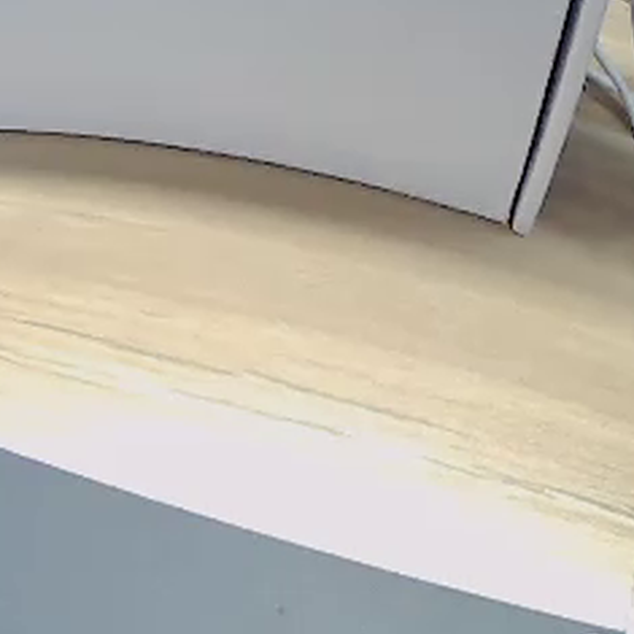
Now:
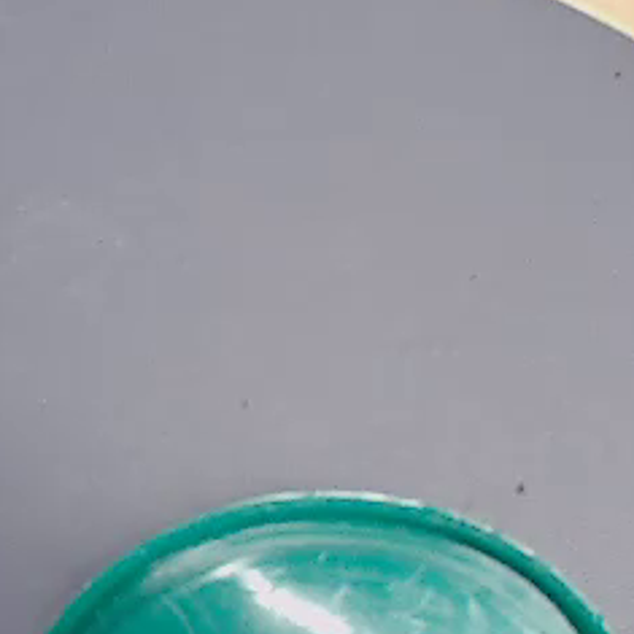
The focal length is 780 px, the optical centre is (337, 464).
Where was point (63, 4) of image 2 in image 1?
out of view
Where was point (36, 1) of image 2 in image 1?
out of view
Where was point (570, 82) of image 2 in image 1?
out of view
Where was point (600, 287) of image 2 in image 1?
out of view
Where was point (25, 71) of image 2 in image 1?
out of view
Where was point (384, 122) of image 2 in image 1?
out of view
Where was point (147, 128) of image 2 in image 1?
out of view
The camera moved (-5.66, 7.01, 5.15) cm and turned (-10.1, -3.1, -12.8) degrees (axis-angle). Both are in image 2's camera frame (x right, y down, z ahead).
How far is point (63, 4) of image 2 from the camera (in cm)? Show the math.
In image 1: out of view, so can't triangulate
Depth by eye ≈ 11.4 cm
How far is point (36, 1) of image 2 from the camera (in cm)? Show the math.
In image 1: out of view, so can't triangulate
Depth by eye ≈ 11.5 cm
